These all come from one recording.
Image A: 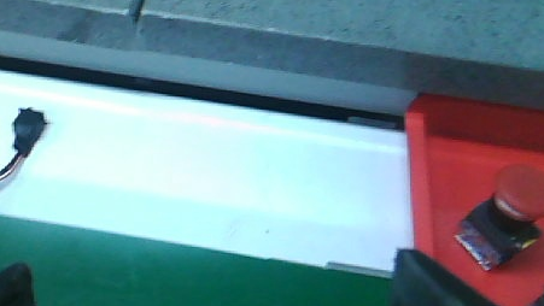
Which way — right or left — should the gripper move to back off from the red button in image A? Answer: left
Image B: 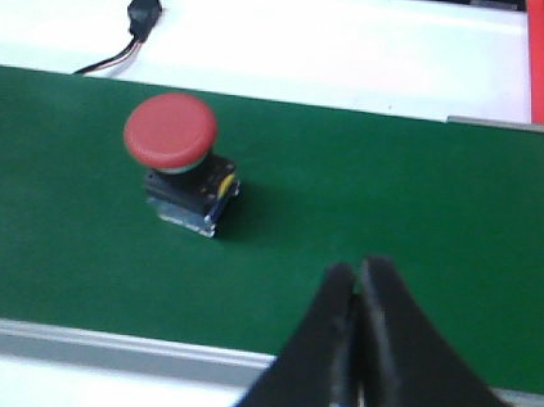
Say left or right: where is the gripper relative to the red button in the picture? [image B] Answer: right
